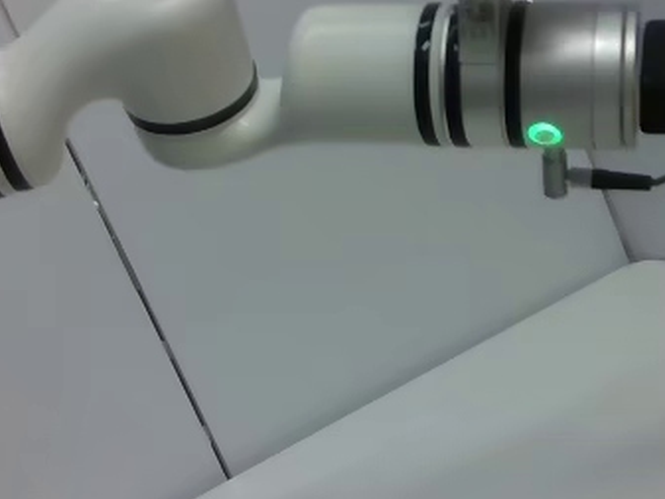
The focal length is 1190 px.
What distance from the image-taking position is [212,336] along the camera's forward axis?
3.112 ft

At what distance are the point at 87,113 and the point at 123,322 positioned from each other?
16.0 centimetres

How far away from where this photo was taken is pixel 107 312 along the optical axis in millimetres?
923

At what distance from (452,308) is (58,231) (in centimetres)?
32.7

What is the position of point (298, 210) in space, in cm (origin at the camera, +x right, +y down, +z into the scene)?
(-2.7, -3.2, 96.0)

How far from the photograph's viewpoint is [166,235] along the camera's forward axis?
3.056ft

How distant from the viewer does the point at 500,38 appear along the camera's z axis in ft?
1.499

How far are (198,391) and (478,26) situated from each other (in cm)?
55.5

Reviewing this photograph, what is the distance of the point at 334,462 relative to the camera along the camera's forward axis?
0.887 m

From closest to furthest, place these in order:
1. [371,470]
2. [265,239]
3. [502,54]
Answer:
[502,54]
[371,470]
[265,239]

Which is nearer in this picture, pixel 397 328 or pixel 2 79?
pixel 2 79

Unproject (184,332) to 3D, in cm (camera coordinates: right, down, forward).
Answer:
(-11.5, 6.4, 94.2)

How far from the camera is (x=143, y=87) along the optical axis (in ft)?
1.614

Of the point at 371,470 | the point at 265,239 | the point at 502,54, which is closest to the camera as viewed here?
the point at 502,54

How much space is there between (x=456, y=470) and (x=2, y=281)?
1.198 ft

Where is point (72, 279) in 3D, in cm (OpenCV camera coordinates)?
(-19.4, 2.2, 91.4)

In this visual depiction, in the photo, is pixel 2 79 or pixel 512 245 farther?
pixel 512 245

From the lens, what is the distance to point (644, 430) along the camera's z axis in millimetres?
710

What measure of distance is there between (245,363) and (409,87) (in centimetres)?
51.8

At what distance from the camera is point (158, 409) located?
0.941 metres

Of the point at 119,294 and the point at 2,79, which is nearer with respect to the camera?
the point at 2,79

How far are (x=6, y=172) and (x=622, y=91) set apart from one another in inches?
9.93

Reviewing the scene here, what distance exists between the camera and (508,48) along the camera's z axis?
18.12 inches
